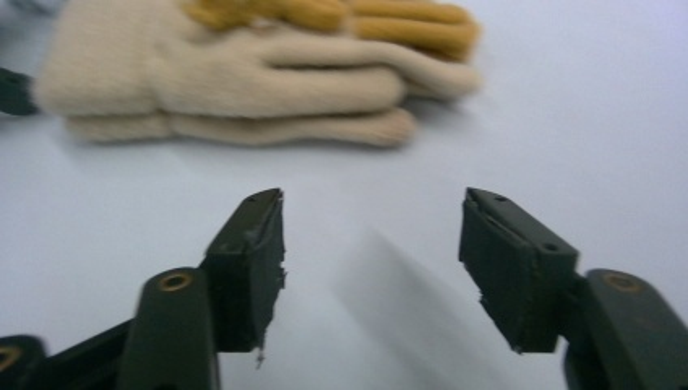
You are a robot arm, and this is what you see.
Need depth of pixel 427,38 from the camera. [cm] 16.0
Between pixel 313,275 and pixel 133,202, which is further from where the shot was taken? pixel 133,202
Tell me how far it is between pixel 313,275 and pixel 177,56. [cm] 10.8
